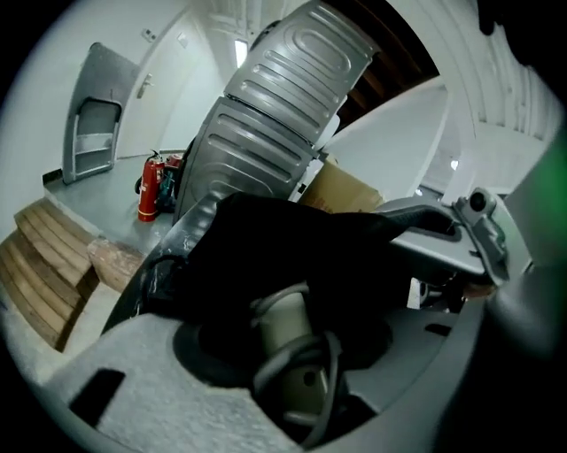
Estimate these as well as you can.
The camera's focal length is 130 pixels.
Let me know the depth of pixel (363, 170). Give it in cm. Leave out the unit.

129.6

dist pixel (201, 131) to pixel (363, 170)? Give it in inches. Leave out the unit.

59.9

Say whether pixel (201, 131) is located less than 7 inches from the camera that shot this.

No

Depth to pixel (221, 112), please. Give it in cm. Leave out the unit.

42.3

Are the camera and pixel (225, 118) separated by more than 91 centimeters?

No

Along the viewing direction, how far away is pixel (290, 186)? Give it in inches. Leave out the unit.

25.9

